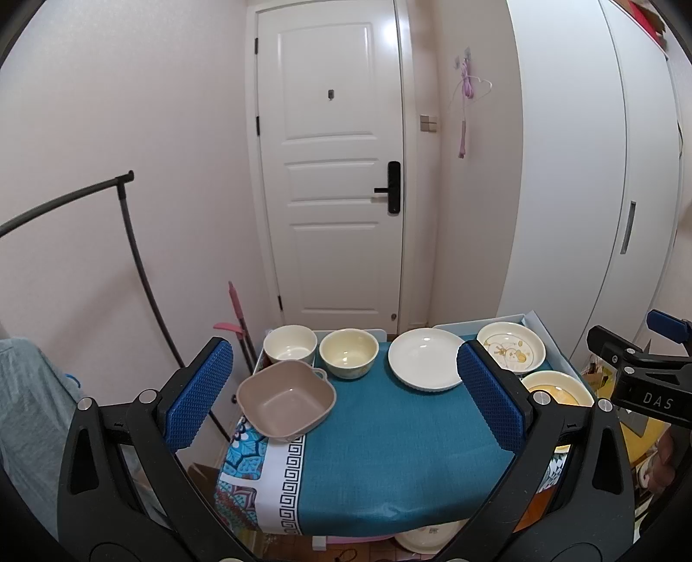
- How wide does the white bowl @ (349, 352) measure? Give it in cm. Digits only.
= 11.5
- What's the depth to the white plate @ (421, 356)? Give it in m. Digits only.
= 0.516
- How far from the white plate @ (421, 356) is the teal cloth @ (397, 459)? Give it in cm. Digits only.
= 23.6
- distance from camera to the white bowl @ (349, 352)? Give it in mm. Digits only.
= 539
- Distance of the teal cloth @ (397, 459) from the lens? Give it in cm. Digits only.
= 32.4
